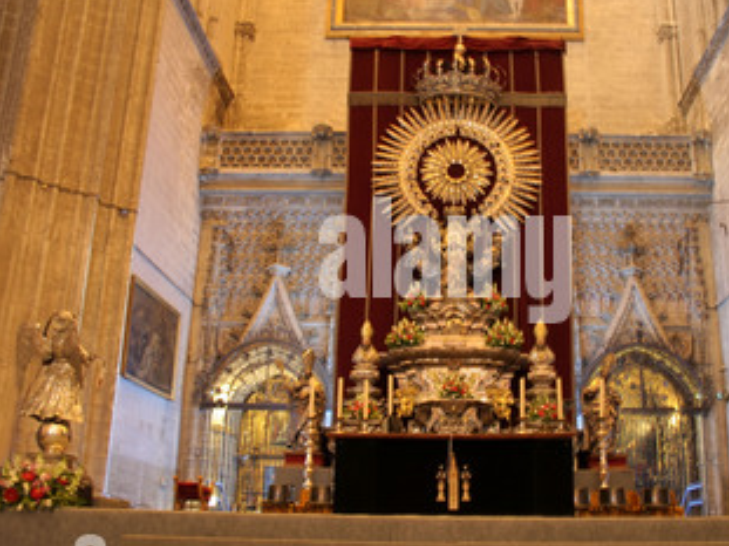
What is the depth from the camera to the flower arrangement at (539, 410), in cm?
887.5
